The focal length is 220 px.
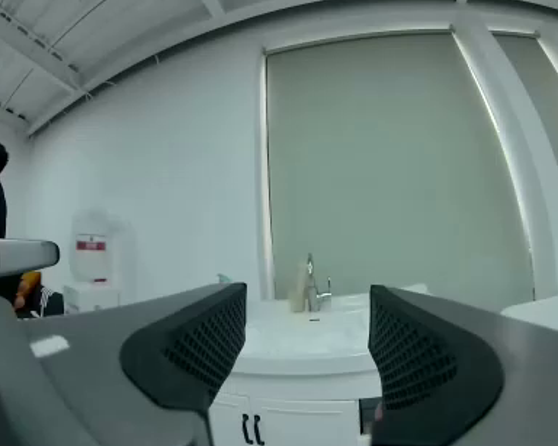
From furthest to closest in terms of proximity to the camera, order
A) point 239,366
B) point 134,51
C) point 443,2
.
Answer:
point 134,51, point 443,2, point 239,366

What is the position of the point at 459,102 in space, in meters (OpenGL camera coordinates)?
(1.120, 0.712, -0.946)

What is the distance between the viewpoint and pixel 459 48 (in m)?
0.933

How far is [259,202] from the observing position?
1.158 m

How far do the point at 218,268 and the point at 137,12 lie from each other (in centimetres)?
200.3

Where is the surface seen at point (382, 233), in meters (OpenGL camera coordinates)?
(0.529, -0.066, -1.059)

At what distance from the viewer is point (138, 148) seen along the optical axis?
4.760 ft

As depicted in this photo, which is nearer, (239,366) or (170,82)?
(239,366)

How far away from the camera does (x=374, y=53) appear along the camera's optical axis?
1134 mm

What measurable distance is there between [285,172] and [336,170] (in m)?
0.295

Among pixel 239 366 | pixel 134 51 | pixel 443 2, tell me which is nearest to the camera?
pixel 239 366

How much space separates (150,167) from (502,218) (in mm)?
2189

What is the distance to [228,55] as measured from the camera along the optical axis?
1.306 meters

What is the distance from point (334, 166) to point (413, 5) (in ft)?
4.578

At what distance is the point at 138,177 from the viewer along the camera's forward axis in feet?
4.620

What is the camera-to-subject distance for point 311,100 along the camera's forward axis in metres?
1.237

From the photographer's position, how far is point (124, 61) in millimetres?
1444

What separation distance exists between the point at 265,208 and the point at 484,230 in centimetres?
121.8

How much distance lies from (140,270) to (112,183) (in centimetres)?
73.2

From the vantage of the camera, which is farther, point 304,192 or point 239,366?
point 304,192

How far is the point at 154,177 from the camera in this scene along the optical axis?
135.7 cm

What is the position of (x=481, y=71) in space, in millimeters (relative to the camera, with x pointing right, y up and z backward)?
(1314, 935, -840)

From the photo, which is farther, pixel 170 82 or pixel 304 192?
pixel 170 82
